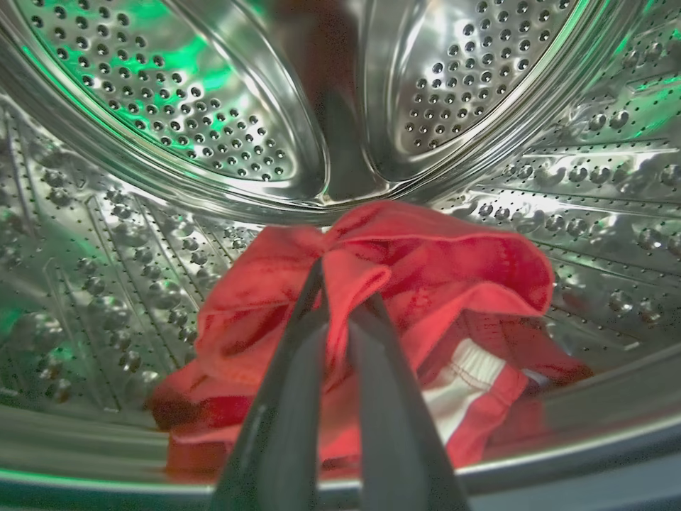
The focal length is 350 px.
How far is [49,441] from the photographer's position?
0.136 meters

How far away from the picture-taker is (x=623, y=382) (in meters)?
0.140

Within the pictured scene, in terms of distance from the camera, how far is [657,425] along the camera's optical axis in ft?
0.386

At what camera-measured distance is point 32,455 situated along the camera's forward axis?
0.130 m

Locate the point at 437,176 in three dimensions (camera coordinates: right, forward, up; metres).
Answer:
(0.102, 0.363, 0.083)

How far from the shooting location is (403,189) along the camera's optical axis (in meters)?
0.378

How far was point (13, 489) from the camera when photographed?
0.394 ft

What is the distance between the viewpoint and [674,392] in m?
0.121

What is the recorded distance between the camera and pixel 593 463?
0.414ft

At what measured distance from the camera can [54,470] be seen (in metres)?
0.131

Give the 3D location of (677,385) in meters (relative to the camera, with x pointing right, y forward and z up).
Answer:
(0.125, 0.122, -0.048)
